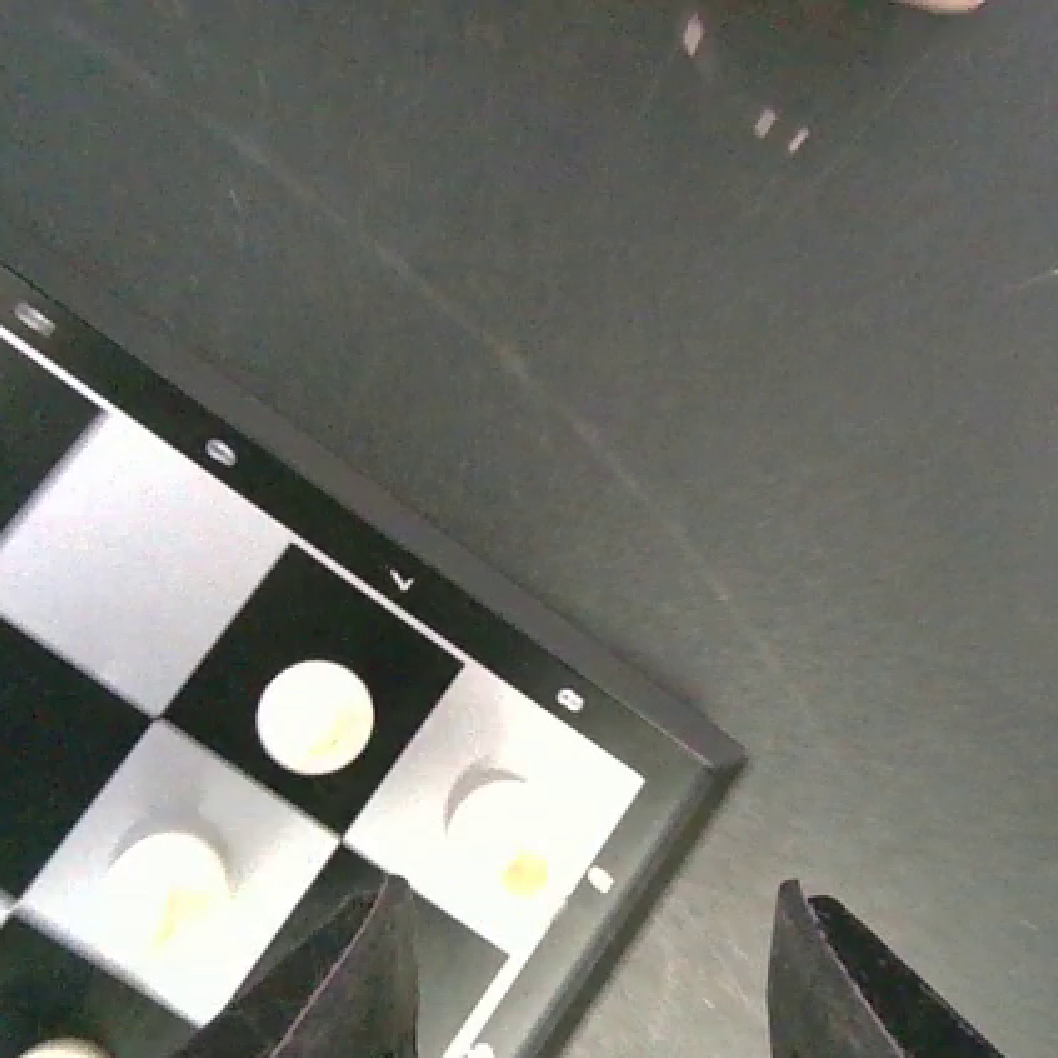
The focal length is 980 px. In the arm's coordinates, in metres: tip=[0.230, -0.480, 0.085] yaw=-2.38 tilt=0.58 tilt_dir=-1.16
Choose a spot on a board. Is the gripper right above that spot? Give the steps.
Board: at (101, 614)
Spot straight below the gripper: (521, 858)
Offset right in the image ≈ -0.061 m
Offset up in the image ≈ 0.035 m
Image right, in the arm's axes = (cos(yaw), sin(yaw)) = (cos(-2.38), sin(-2.38)) = (-0.724, -0.690)
Image up, in the arm's axes = (-sin(yaw), cos(yaw)) = (0.690, -0.724)
Move = offset right × image right + offset up × image up = -0.061 × (-0.724, -0.690) + 0.035 × (0.690, -0.724) = (0.068, 0.017) m
Goal = tip + move = (0.230, -0.480) + (0.068, 0.017) = (0.298, -0.463) m
Length of the move = √(0.068² + 0.017²) = 0.070 m
Lined up (within 0.02 m)? 0.070 ≥ 0.02, so no
